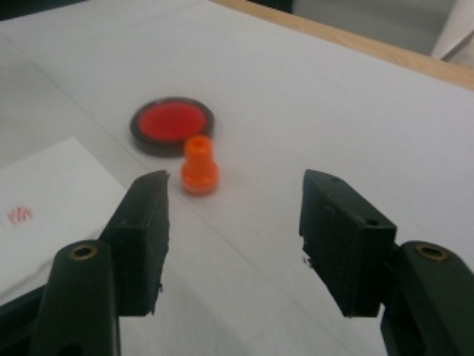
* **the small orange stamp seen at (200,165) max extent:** 40mm.
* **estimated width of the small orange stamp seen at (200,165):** 23mm.
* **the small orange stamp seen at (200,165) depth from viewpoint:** 209mm.
